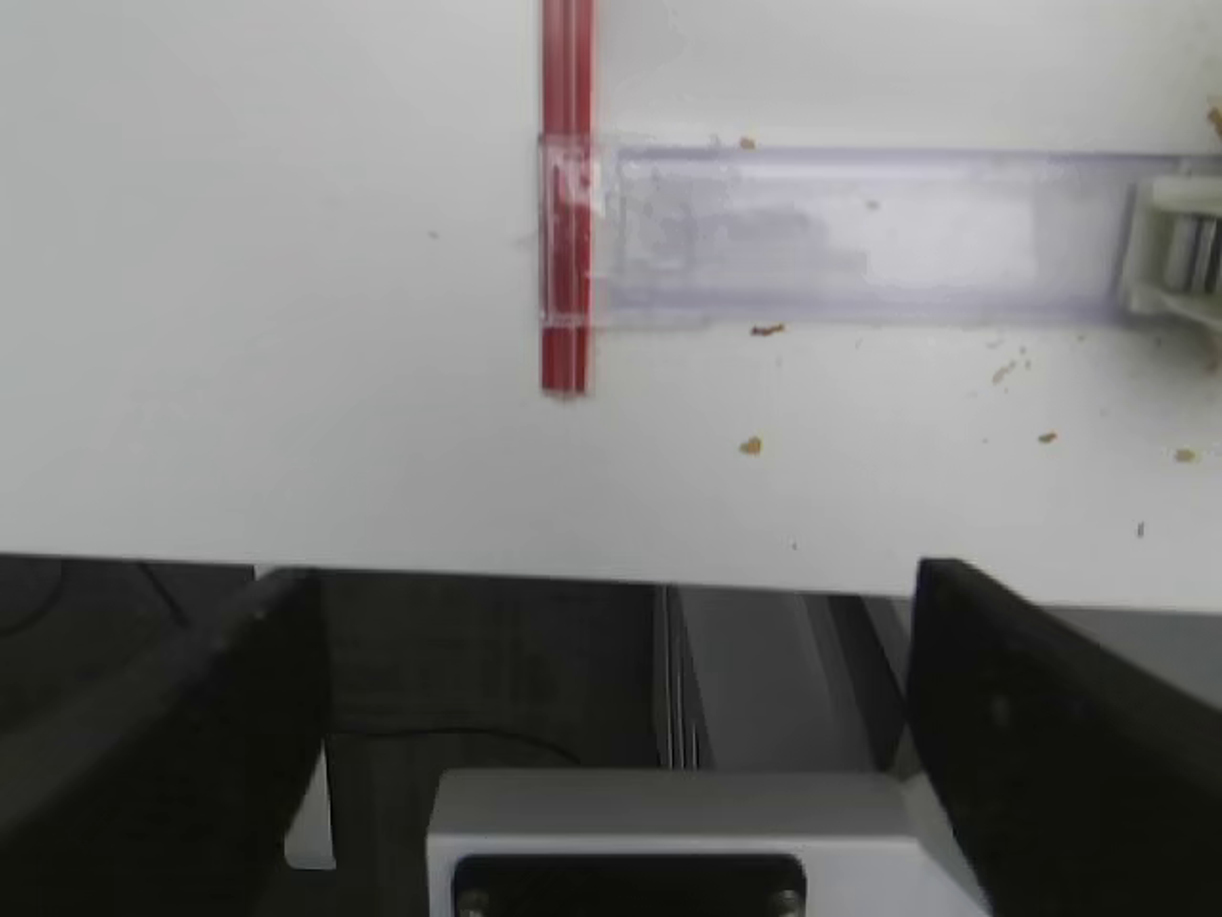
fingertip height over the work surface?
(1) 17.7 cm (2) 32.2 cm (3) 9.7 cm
(3) 9.7 cm
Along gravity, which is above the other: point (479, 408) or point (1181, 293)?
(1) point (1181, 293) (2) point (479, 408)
(1) point (1181, 293)
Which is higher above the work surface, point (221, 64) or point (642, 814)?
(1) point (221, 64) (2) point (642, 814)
(2) point (642, 814)
